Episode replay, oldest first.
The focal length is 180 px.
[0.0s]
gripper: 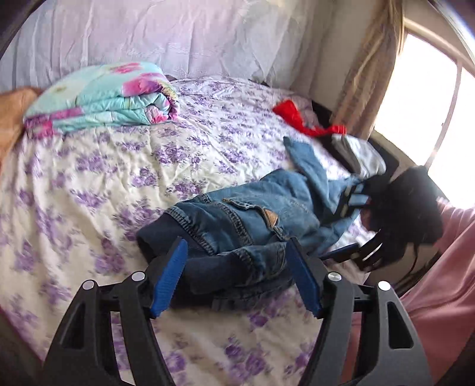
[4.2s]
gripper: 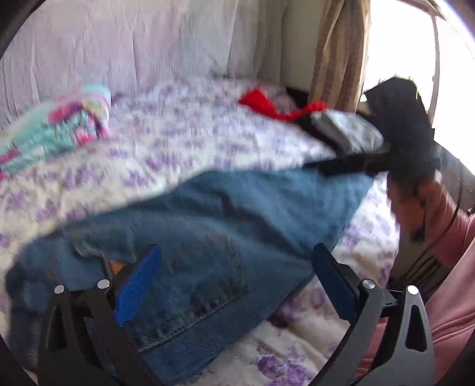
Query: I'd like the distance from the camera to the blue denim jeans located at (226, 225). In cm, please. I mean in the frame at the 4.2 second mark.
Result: 18.3 centimeters
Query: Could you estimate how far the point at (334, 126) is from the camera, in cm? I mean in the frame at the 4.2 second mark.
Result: 55.7 centimeters
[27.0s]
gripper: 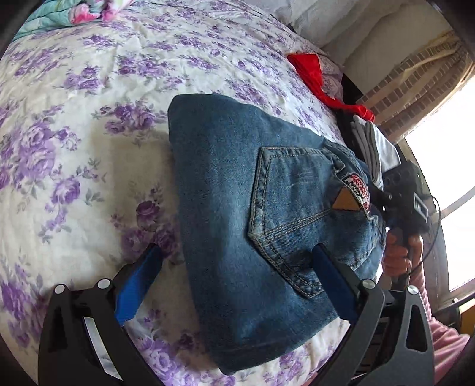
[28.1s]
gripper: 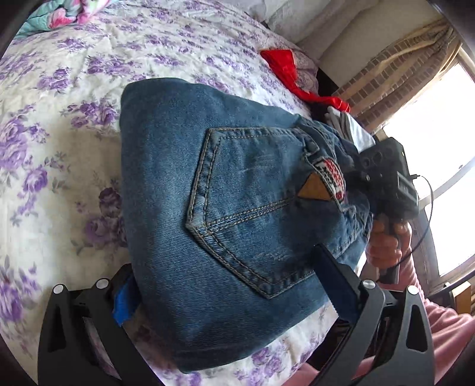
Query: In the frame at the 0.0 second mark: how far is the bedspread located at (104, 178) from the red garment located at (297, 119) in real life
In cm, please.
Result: 93.5 centimeters
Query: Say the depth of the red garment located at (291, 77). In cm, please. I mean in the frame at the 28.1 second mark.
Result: 58.7 centimeters
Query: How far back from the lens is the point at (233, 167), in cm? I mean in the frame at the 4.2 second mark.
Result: 32.7 centimeters
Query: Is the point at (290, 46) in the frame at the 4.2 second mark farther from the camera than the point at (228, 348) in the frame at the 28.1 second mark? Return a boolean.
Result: true
